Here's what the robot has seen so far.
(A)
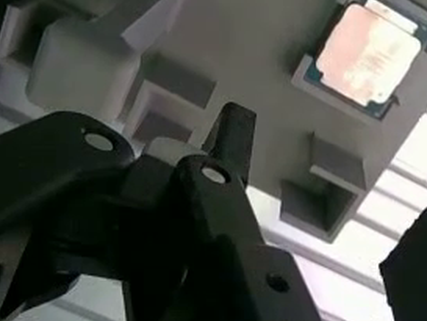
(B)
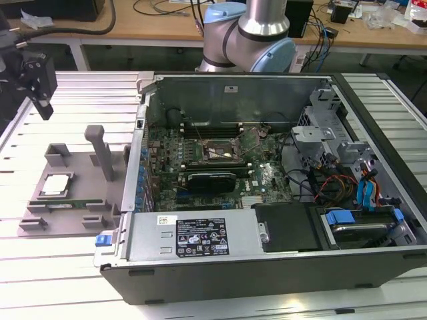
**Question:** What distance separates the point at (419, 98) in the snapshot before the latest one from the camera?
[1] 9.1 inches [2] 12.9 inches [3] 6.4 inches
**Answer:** 2

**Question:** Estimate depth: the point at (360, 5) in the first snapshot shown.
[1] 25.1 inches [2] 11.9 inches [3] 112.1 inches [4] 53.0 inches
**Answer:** 2

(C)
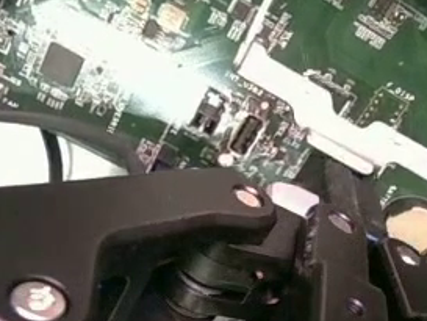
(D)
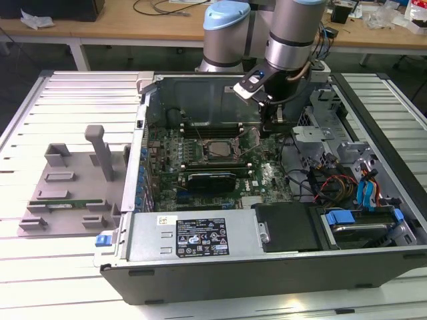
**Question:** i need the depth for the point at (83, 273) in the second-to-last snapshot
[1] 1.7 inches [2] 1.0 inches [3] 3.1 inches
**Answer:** 3

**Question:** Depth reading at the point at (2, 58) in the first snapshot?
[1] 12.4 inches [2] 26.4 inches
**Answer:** 1

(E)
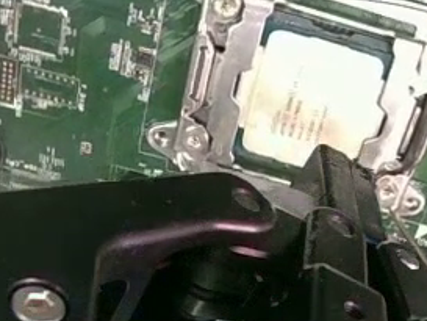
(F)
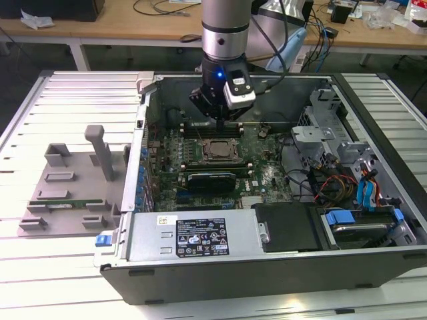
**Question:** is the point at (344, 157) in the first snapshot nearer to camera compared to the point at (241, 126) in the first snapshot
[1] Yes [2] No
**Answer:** 2

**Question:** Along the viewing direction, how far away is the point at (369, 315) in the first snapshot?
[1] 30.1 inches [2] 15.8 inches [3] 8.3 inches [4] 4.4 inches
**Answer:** 2

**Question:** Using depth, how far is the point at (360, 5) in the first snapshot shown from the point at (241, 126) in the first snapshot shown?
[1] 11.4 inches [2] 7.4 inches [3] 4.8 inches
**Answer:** 2

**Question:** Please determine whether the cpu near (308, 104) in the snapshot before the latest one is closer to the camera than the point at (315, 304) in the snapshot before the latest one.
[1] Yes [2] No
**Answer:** 2

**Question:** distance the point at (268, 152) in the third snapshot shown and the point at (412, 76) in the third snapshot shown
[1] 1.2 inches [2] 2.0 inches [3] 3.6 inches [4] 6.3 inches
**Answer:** 2

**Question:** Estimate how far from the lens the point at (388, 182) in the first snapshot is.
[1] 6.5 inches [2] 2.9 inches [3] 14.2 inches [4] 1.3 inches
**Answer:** 3

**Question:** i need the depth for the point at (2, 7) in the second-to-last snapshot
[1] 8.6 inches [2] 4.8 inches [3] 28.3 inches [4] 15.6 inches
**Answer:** 1

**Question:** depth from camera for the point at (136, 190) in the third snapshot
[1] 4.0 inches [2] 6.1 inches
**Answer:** 1

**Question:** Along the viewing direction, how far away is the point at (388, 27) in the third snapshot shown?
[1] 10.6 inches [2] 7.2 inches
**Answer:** 2

